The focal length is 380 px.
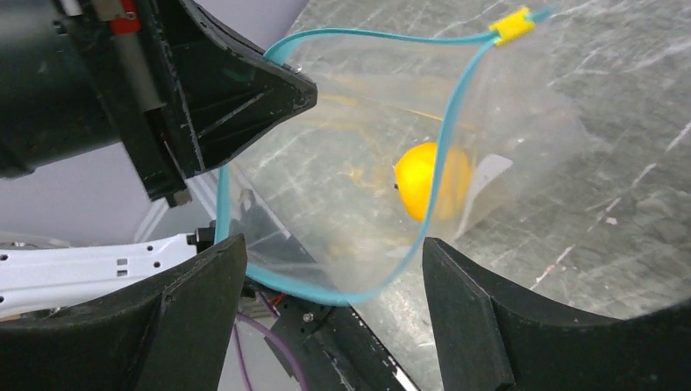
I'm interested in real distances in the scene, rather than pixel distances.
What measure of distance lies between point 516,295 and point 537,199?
0.332 m

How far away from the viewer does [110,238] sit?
671 mm

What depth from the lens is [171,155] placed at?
161 millimetres

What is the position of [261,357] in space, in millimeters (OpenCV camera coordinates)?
(-113, 218, 511)

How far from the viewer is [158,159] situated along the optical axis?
0.491 ft

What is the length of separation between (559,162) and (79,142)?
15.41 inches

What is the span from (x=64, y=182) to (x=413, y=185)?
20.86 inches

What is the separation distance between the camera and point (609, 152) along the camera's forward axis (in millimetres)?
356

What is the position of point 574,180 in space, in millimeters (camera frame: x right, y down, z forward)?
(224, -15, 366)

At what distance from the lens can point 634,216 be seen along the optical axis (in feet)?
1.107

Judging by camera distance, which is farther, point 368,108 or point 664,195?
point 368,108

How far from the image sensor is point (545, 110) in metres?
0.391

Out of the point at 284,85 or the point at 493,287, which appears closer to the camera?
the point at 493,287

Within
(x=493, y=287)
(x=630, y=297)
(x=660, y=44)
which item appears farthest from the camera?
(x=660, y=44)

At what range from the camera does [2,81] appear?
118 mm

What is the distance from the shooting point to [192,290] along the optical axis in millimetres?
99

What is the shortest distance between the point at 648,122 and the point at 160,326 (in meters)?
0.425

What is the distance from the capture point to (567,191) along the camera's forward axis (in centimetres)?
36.8

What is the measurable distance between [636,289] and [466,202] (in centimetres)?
16.6

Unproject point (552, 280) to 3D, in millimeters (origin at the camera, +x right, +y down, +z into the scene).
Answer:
(198, 82, 360)

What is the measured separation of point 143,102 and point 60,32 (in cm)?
3.1

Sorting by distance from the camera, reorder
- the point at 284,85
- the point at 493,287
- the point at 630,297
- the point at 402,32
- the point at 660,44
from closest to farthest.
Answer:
the point at 493,287
the point at 284,85
the point at 630,297
the point at 660,44
the point at 402,32

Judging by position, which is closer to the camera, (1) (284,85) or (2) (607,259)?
(1) (284,85)
